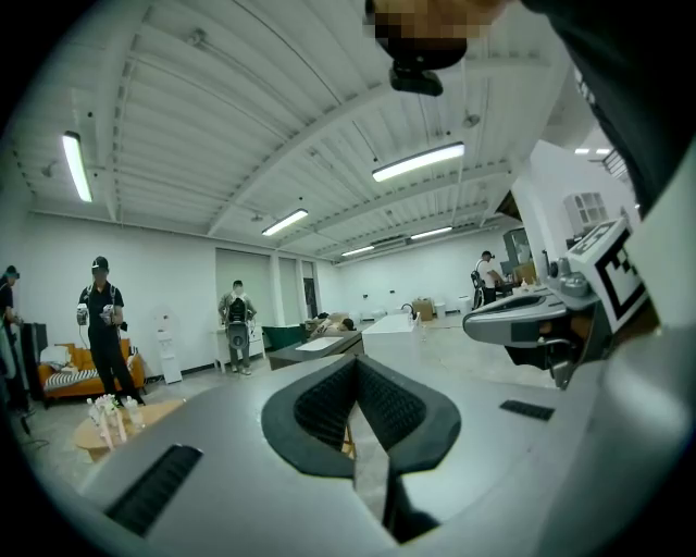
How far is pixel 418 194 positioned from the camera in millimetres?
2645

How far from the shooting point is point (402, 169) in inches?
69.88

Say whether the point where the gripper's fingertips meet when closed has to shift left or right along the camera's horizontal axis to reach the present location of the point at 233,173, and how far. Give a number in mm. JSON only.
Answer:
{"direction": "left", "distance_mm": 1614}

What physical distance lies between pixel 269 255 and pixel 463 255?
230.13 inches

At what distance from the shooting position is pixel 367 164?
6.815 ft

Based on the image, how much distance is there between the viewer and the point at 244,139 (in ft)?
4.176

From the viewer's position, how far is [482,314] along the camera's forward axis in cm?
14.3

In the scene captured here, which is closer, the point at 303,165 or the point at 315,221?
the point at 303,165

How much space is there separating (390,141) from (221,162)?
2.122 metres

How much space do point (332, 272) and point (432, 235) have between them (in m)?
3.525

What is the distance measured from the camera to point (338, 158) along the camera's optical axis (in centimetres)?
188.4

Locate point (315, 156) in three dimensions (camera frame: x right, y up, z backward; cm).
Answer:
(-47.1, 152.0, -176.9)

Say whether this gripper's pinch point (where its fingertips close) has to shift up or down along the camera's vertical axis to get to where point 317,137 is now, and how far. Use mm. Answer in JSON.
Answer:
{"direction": "up", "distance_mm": 1431}

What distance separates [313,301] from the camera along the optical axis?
5251 mm

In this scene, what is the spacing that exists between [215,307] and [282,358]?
9.507 feet

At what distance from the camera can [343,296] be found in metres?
5.822

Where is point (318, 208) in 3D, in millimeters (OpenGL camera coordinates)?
(-697, 1357, -3072)

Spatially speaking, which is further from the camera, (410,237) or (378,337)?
(410,237)

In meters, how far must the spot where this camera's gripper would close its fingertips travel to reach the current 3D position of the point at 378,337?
2.259

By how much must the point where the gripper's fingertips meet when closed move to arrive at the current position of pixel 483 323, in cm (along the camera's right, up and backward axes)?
(11.8, 0.8, -2.3)

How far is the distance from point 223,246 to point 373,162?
11.675 feet

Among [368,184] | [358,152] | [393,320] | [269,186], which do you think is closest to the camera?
[358,152]

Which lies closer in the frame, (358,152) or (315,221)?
(358,152)

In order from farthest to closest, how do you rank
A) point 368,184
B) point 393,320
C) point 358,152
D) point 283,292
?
point 283,292 → point 393,320 → point 368,184 → point 358,152

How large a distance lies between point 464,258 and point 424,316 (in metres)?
2.226

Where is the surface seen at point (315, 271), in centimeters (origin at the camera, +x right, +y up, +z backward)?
(-123.4, 18.0, -533.2)

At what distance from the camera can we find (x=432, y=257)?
4.941m
